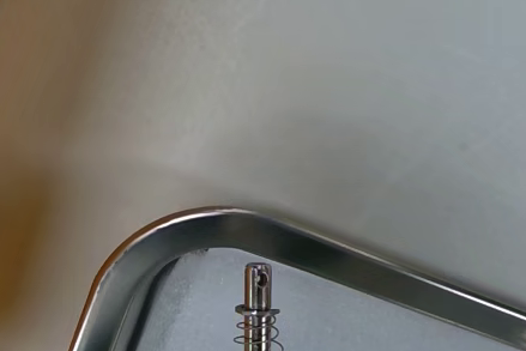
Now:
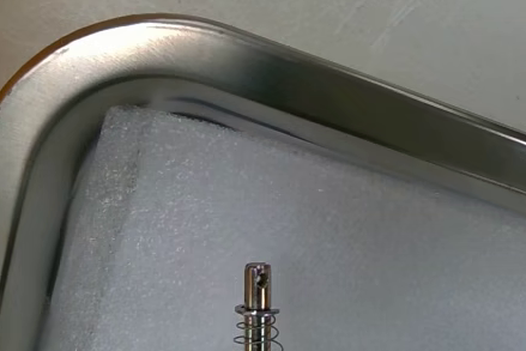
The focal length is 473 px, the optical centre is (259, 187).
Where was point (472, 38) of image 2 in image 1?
[446, 194]
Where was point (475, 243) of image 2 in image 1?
[434, 338]
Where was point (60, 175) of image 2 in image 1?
[142, 294]
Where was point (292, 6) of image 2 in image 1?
[315, 166]
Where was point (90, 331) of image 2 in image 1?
out of view
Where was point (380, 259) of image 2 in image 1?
[362, 346]
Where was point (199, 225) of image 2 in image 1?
[231, 316]
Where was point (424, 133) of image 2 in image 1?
[401, 288]
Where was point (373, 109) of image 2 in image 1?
[367, 272]
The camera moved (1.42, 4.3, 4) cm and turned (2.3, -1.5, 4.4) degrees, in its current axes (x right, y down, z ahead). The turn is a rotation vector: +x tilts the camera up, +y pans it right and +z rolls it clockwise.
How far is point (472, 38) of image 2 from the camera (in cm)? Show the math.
Same point in image 1: (446, 194)
Lens distortion: small
Corrected for the turn = (446, 194) rotated by (-2.3, 1.5, -4.4) degrees = (461, 198)
Shift in y = 198 - 38 = 160 px
Pixels from centre = 198 - 187 = 11 px
Depth = (focal length * move down - pixels from centre * move ahead) / shift = (473 * 4.3 - 11 * 4) / 160 = (2033.9 - 44) / 160 = 1989.9 / 160 = 12.4 cm
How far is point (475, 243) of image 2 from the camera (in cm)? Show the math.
Same point in image 1: (434, 338)
Lens distortion: small
Corrected for the turn = (434, 338) rotated by (-2.3, 1.5, -4.4) degrees = (463, 346)
Shift in y = 346 - 243 = 103 px
Pixels from centre = 346 - 187 = 159 px
Depth = (focal length * move down - pixels from centre * move ahead) / shift = (473 * 4.3 - 159 * 4) / 103 = (2033.9 - 636) / 103 = 1397.9 / 103 = 13.6 cm
